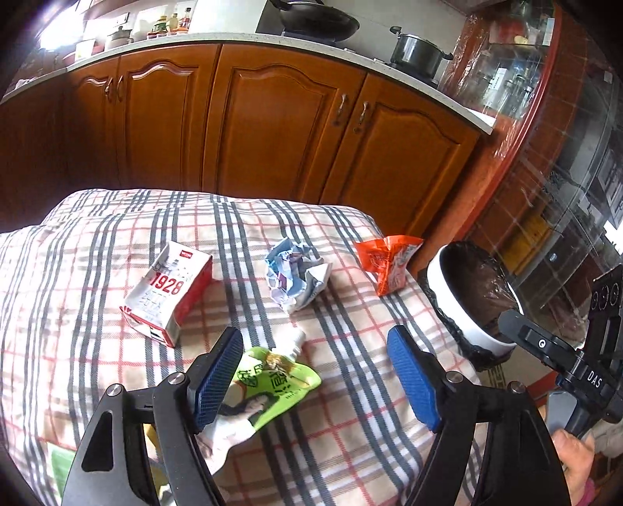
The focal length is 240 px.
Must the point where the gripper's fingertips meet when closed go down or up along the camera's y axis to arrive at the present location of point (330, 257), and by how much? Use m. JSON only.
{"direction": "up", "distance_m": 0.044}

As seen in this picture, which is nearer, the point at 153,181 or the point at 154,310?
the point at 154,310

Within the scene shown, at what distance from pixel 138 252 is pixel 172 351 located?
0.390 feet

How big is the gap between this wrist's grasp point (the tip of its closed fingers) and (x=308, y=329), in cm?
8.2

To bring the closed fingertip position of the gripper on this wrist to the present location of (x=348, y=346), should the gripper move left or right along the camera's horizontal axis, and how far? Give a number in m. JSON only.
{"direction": "right", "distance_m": 0.031}

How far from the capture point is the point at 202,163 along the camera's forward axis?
2.447 ft

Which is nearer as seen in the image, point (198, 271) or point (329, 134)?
point (198, 271)

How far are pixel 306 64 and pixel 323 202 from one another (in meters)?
0.50

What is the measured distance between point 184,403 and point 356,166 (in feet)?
2.65

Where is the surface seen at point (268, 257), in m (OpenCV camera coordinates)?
(-0.043, -0.008, 0.224)

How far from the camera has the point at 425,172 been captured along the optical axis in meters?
0.74

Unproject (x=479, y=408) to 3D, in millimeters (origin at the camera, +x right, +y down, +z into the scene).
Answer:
(56, 48, 56)

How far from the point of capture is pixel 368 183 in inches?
31.29

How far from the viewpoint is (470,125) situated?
58.6cm

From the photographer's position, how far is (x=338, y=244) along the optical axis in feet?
0.99

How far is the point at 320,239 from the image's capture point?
0.30 metres

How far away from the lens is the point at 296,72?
53.5 cm

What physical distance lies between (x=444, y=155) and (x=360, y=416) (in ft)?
2.75

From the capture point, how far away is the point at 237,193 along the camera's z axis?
32.94 inches

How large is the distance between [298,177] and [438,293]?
647 millimetres

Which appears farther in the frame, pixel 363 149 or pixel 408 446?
pixel 363 149

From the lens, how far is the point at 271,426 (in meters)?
0.14

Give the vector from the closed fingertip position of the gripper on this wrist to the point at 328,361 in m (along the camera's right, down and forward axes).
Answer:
(0.013, 0.046, 0.062)

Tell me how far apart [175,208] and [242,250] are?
11.9 cm

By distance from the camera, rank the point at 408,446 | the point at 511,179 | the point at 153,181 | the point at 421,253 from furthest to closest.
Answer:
1. the point at 421,253
2. the point at 153,181
3. the point at 511,179
4. the point at 408,446

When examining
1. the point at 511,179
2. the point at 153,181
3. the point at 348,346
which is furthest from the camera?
the point at 153,181

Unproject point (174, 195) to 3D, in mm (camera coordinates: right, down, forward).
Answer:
(-264, -132, 386)
